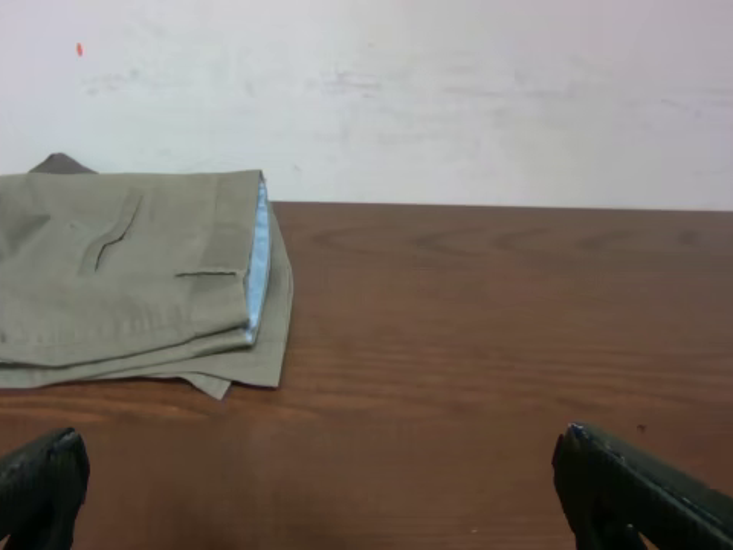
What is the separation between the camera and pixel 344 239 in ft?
1.753

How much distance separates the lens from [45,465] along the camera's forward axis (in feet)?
0.249

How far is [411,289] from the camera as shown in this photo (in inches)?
18.28

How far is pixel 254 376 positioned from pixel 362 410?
0.075 metres

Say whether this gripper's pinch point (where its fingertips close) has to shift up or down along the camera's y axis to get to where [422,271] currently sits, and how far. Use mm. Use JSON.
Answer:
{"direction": "up", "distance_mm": 38}

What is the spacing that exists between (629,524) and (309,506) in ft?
0.717

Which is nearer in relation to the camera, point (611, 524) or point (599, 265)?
point (611, 524)

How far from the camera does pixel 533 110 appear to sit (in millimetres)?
591

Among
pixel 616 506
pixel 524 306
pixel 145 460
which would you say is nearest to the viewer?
pixel 616 506

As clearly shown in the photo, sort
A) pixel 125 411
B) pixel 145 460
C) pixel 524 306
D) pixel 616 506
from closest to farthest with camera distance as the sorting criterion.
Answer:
pixel 616 506
pixel 145 460
pixel 125 411
pixel 524 306

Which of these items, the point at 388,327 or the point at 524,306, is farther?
the point at 524,306

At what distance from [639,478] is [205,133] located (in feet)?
1.789

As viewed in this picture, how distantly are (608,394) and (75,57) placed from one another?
57.2 centimetres

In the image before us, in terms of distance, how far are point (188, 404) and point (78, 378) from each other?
0.243 feet

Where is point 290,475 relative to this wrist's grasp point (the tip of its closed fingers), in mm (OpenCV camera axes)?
(-34, 80, 184)

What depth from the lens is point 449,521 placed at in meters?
0.269

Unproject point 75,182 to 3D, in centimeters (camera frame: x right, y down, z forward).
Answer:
(-25.6, -8.2, 41.4)

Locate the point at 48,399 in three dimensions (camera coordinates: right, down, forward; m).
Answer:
(-0.206, 0.081, 0.301)

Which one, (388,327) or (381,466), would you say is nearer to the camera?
(381,466)

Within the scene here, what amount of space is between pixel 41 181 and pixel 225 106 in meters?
0.205

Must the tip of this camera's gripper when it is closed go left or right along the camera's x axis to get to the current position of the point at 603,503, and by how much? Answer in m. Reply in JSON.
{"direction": "right", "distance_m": 0.048}

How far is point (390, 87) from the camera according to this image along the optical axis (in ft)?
1.800

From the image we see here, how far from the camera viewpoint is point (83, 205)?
401mm

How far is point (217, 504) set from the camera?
0.258m

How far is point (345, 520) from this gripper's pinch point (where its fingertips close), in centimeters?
19.2

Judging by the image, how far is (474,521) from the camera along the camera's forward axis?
10.65 inches

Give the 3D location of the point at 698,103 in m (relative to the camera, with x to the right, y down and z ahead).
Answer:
(0.392, -0.204, 0.620)
